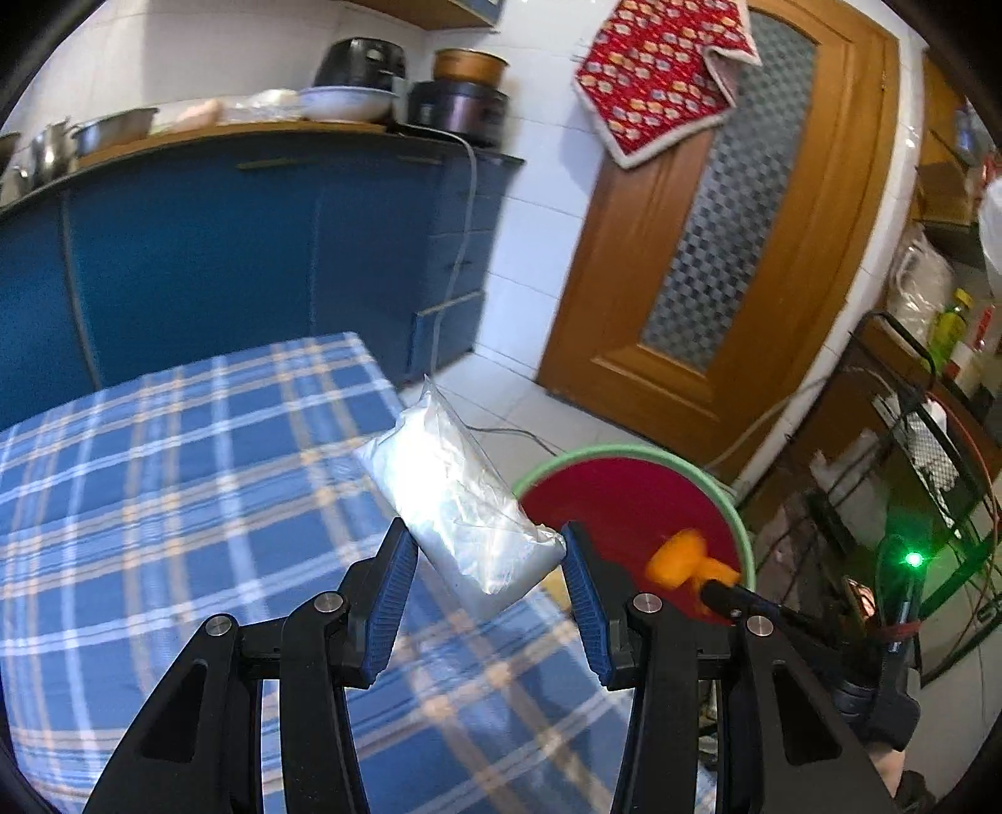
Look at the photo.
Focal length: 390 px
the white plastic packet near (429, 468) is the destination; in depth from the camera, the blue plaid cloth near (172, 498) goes closer
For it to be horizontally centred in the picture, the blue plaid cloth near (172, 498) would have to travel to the right.
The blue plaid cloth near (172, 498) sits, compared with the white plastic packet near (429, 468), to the left in the photo.
